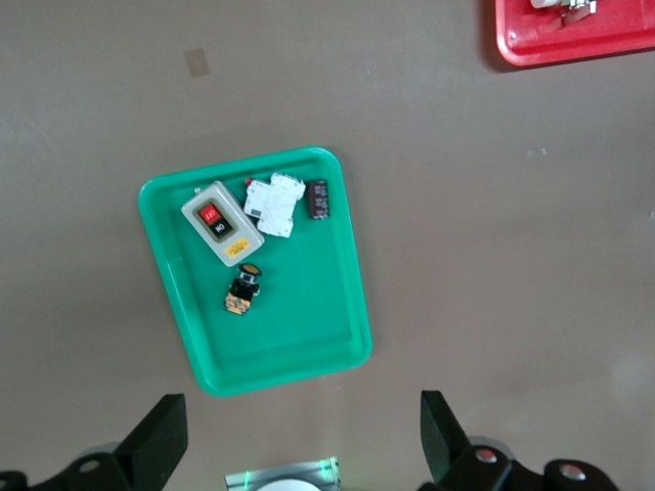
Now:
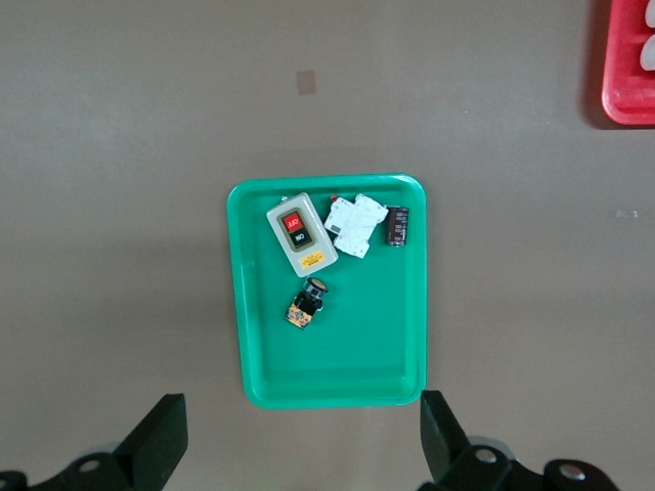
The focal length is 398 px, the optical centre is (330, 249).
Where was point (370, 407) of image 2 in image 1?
[325, 374]
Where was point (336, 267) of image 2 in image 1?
[264, 249]
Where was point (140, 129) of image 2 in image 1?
[24, 137]
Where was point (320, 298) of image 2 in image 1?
[255, 282]
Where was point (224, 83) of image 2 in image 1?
[107, 74]
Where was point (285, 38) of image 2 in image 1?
[163, 16]
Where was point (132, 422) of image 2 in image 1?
[92, 434]
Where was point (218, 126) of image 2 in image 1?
[111, 123]
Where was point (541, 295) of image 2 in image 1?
[468, 242]
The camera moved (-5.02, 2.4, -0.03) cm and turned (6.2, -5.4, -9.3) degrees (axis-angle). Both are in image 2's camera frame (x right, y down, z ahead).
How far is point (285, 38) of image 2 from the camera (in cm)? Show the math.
Match in image 1: (163, 16)
Lens distortion: small
With the camera's turn undone = (163, 16) rotated by (-6.2, 5.4, 9.3) degrees = (246, 58)
Disparity in x = 246 - 285 = -39 px
Pixels from centre = 246 - 330 = -84 px
Depth = (focal length * move right - pixels from centre * move ahead) / disparity = (398 * (-5.02) - (-84) * (-0.03)) / (-39) = (-1997.96 - 2.52) / (-39) = -2000.48 / (-39) = 51.3 cm
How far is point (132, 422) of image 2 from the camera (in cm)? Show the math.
Match in image 1: (92, 434)
Lens distortion: small
With the camera's turn undone = (92, 434) rotated by (-6.2, 5.4, 9.3) degrees = (100, 438)
Disparity in x = 100 - 132 = -32 px
Pixels from centre = 100 - 330 = -230 px
Depth = (focal length * move right - pixels from centre * move ahead) / disparity = (398 * (-5.02) - (-230) * (-0.03)) / (-32) = (-1997.96 - 6.9) / (-32) = -2004.86 / (-32) = 62.7 cm
